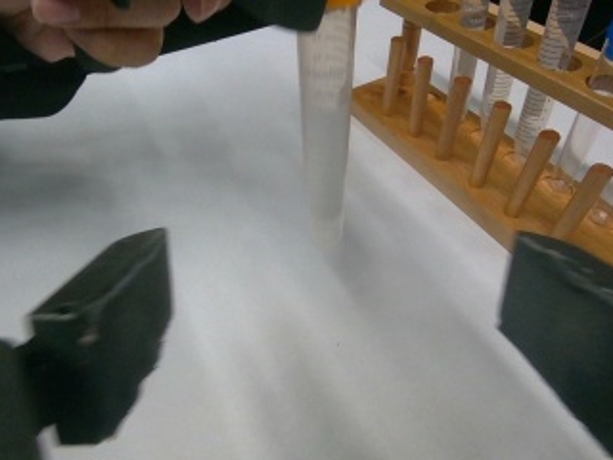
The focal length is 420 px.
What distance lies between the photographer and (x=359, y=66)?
401 millimetres

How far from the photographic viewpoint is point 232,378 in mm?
207

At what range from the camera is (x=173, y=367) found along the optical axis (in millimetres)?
212

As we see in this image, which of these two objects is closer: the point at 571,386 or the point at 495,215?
the point at 571,386

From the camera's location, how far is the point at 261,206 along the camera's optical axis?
285mm

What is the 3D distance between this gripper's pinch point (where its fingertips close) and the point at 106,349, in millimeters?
63

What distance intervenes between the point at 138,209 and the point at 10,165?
129 mm

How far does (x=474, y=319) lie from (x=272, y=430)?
0.120 meters

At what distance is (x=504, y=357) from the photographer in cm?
21.2

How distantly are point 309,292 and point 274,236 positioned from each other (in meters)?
0.047

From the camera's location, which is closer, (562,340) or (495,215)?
(562,340)

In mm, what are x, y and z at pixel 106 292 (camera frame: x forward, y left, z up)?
(64, 31, -10)

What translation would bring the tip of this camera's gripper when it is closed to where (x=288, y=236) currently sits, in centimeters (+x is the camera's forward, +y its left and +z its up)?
(15.4, 1.7, 0.4)

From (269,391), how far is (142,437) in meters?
0.062

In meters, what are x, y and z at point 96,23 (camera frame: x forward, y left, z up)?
(0.163, 0.084, 0.083)

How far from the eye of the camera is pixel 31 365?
0.193 feet

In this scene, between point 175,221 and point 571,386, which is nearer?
point 571,386

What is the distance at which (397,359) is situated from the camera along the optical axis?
0.212m

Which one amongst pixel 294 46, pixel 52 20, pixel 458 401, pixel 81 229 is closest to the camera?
pixel 52 20

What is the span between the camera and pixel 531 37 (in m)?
0.247

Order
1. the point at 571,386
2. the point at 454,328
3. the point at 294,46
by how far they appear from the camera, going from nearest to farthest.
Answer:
the point at 571,386
the point at 454,328
the point at 294,46

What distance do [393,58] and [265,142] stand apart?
113 millimetres

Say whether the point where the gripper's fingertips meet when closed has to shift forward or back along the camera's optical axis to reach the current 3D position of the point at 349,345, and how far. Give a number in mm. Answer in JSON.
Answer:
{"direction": "forward", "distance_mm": 105}

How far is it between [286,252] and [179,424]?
0.112 m

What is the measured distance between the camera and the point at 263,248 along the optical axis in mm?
261

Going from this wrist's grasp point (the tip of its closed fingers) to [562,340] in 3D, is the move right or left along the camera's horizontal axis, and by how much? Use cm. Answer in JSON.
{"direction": "right", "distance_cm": 4.2}

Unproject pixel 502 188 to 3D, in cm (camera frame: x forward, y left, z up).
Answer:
(26.7, -12.4, 2.6)
